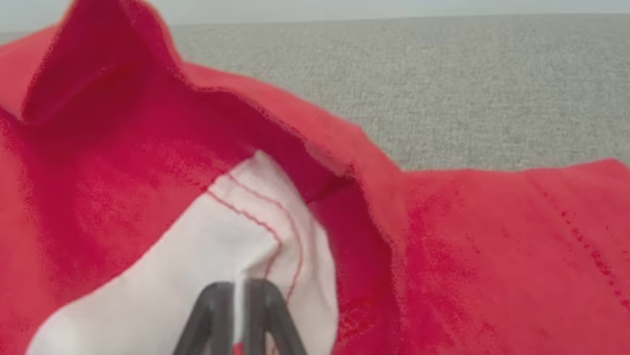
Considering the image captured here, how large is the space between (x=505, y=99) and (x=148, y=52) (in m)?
0.146

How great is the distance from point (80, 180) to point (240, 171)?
0.037 metres

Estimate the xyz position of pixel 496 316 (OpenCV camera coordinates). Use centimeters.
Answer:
(3.5, 2.7, 11.1)

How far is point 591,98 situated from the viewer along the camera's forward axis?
0.227 metres

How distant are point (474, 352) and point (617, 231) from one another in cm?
4.2

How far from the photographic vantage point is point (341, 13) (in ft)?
1.685

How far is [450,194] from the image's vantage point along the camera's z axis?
13.5cm

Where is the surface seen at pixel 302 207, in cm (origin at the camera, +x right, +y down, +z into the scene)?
(-0.3, 0.6, 12.3)

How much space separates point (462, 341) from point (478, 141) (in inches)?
4.30

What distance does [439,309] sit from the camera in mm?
114

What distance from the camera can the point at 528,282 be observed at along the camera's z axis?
4.56 inches

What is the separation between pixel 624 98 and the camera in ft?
0.744

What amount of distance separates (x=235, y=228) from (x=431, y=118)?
0.122 meters

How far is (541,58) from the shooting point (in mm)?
265

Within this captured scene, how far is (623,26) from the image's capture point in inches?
11.77

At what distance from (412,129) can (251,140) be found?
99mm

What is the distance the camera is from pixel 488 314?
111 mm

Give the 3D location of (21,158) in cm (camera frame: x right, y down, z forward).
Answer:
(-6.4, -0.5, 12.2)
